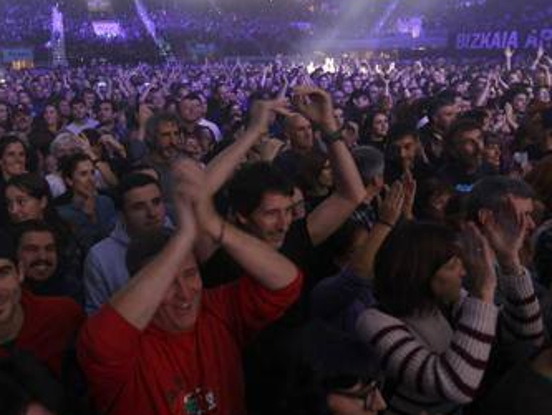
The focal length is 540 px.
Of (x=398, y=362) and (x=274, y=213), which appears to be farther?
(x=274, y=213)

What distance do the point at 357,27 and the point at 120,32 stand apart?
58.9 ft

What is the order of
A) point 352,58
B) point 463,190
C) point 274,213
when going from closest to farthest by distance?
point 274,213
point 463,190
point 352,58

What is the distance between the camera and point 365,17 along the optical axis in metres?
42.4

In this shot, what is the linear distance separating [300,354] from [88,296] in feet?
5.39

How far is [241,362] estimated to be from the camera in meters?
2.16

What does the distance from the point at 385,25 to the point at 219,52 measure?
12.8 m

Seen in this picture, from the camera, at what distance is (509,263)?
241cm

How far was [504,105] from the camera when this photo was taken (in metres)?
8.96

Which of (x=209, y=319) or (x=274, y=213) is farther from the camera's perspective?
(x=274, y=213)

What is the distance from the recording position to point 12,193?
3.61 m

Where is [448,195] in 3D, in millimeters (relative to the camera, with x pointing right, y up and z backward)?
(1211, 96, -4022)

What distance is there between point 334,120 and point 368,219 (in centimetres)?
87

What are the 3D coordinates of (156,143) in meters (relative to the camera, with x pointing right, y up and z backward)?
(-1.14, 0.61, -5.05)

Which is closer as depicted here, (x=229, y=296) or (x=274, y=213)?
(x=229, y=296)

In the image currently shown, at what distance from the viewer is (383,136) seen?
682 centimetres

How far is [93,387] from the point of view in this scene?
183 cm

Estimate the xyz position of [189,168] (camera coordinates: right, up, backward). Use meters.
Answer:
(-0.33, 0.15, -2.03)

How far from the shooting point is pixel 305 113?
319cm

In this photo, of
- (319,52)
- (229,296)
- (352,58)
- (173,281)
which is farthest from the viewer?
(319,52)

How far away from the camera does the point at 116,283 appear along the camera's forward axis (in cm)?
284

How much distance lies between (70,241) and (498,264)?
2.76 metres

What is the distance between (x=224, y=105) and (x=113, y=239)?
300 inches
